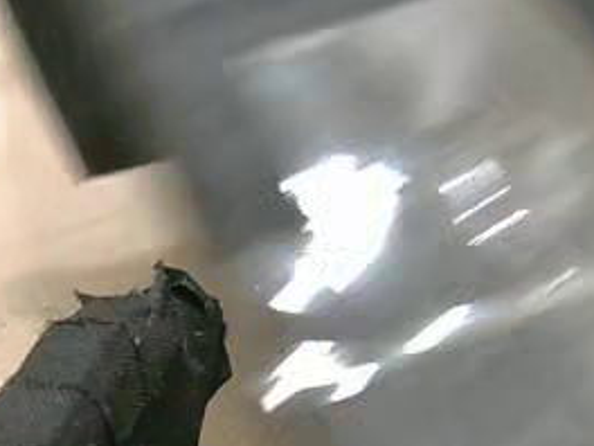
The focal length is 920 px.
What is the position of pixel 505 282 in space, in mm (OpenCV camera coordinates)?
(27, 8, 116)

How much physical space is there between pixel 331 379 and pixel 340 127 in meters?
0.048

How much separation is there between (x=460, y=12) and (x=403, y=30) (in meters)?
0.011

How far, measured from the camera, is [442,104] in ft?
0.481

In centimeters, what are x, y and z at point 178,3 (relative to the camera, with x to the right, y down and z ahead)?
(-2.2, -4.2, 17.9)

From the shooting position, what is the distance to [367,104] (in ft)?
0.489

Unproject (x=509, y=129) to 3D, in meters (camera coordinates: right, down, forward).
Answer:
(0.034, -0.015, 0.141)

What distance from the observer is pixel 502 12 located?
16.2 cm

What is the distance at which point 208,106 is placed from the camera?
155 mm

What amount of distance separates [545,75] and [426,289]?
0.051 meters

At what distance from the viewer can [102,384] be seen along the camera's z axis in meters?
0.082

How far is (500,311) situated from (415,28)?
0.067 m

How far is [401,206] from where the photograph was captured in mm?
134

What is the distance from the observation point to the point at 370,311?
0.384 feet

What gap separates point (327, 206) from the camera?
0.135m

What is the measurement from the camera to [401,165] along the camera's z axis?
0.139 metres
